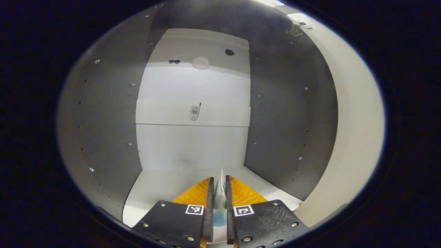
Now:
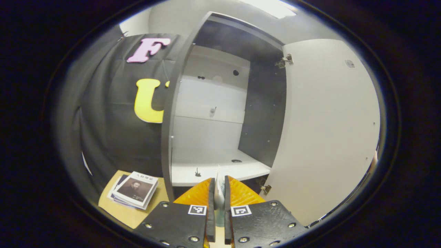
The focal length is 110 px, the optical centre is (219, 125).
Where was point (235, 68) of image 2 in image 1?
[227, 47]
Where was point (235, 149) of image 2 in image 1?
[239, 166]
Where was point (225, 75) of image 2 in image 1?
[213, 56]
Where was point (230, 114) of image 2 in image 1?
[226, 113]
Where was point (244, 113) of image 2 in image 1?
[249, 110]
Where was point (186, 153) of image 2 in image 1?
[159, 182]
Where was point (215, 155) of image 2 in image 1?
hidden
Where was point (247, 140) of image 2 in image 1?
[259, 154]
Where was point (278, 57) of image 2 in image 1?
[285, 24]
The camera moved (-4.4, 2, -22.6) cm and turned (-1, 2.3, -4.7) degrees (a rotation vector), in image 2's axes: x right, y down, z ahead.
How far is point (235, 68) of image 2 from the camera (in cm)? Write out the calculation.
In image 1: (227, 47)
Lens distortion: too large to triangulate
Estimated depth ≈ 54.9 cm
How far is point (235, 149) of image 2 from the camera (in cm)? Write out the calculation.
In image 1: (239, 166)
Lens distortion: too large to triangulate
Estimated depth ≈ 59.5 cm
